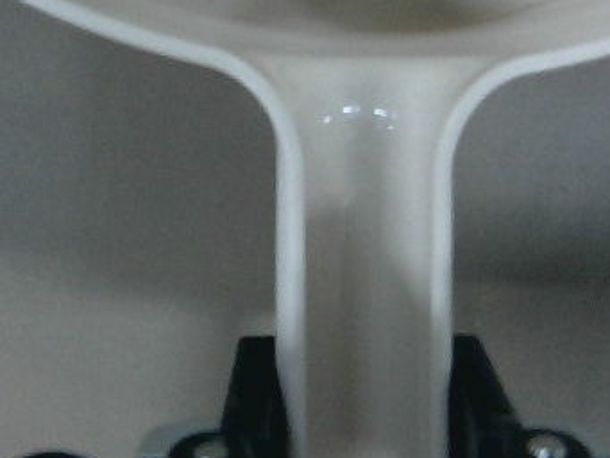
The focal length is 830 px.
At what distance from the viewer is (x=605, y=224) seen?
0.708 feet

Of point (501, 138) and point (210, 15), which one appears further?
point (501, 138)

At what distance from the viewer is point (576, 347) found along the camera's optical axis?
8.61 inches

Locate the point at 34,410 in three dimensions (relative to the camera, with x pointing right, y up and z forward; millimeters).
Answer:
(-70, -47, 215)

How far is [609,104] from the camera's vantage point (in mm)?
213

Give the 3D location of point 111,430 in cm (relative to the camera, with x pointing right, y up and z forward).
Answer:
(-5.0, -5.2, 21.6)

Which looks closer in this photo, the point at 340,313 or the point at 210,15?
the point at 340,313

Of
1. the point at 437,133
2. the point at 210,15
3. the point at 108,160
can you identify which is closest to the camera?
the point at 437,133

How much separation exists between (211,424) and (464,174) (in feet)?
0.386

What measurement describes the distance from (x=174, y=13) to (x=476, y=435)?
10.2cm

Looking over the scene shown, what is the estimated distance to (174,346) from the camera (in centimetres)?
21.4

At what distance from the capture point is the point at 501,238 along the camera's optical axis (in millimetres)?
215

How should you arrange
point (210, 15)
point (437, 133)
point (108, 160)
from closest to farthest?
point (437, 133), point (210, 15), point (108, 160)

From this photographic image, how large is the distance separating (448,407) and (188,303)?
0.093 metres

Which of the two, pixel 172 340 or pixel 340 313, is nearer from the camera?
pixel 340 313

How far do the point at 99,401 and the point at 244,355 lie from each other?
0.088 metres

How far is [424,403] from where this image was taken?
0.462 feet

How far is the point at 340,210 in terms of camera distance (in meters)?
0.146

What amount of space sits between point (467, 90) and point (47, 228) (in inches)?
4.67

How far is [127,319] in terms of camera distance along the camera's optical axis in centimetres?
21.3

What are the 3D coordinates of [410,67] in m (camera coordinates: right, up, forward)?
(0.018, 0.028, 0.143)

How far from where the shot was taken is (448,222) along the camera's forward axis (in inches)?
5.62

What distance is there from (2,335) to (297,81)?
0.116 meters
